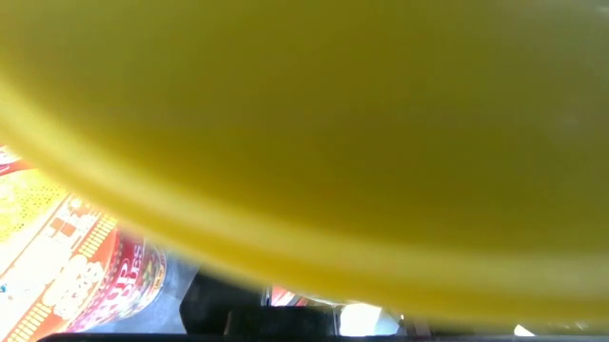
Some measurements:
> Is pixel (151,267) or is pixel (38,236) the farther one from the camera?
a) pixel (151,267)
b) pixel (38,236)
a) pixel (151,267)
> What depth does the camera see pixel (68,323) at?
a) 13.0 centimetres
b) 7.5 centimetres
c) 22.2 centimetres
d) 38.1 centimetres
a) 13.0 centimetres
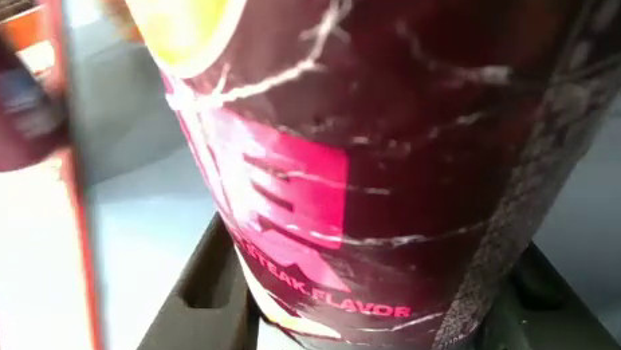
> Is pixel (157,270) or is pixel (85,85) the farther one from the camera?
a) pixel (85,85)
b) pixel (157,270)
a) pixel (85,85)
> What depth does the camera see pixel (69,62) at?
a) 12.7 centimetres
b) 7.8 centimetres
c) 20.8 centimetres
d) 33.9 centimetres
d) 33.9 centimetres
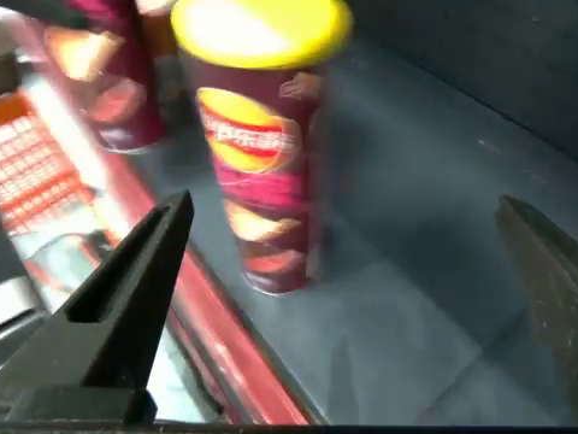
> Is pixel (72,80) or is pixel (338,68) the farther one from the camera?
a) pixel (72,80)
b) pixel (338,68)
b) pixel (338,68)
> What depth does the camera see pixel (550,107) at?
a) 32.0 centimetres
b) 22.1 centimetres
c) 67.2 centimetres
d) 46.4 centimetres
a) 32.0 centimetres
